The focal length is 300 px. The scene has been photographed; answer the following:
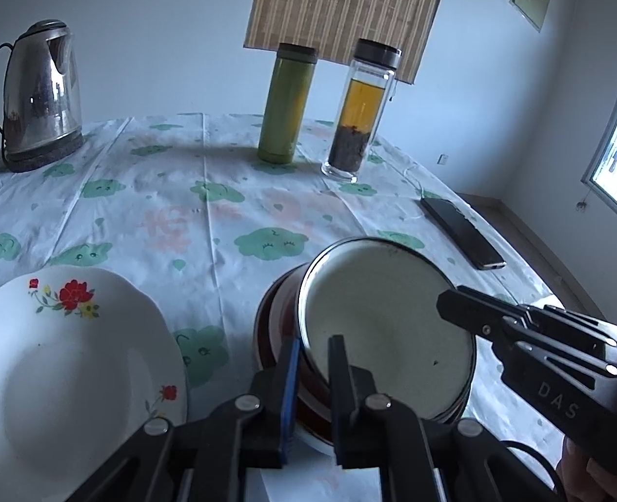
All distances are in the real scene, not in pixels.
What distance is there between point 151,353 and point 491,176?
3268mm

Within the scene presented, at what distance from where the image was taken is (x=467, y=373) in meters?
0.13

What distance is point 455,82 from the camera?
1836mm

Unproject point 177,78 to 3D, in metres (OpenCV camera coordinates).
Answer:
(-0.715, -0.952, 1.327)

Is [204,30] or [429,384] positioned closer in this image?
[429,384]

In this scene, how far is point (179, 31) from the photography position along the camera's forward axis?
3.761 feet

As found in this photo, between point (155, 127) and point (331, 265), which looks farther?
point (155, 127)

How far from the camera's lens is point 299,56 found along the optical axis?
0.35 meters

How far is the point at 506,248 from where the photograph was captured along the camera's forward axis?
1.379 ft

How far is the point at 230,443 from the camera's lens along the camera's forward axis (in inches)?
2.28

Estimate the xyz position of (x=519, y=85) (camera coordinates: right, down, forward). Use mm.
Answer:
(1925, -1575, 1921)

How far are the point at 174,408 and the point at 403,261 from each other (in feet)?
0.49

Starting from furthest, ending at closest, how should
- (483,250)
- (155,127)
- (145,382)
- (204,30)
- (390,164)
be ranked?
(204,30)
(390,164)
(155,127)
(483,250)
(145,382)

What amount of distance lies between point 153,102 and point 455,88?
6.928 ft

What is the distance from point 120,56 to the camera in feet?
3.61

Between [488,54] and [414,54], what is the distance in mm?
762

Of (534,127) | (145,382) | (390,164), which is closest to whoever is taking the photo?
(145,382)

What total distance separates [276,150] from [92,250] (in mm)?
300

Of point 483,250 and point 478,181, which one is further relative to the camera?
point 478,181

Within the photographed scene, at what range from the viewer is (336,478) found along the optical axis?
0.446 ft

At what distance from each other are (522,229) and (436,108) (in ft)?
5.66

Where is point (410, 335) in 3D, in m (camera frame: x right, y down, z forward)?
(0.060, 0.049, 0.163)

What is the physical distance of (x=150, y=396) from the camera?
123 millimetres
